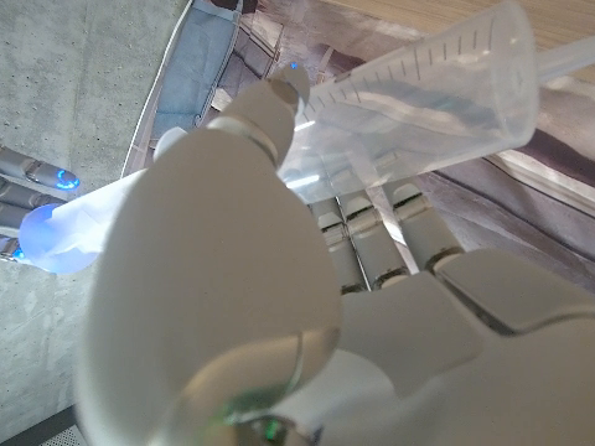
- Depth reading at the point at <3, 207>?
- 22.7 cm
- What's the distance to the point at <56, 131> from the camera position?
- 77.4 cm
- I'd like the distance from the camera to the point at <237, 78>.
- 74.3 cm
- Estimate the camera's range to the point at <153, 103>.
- 83.9 cm
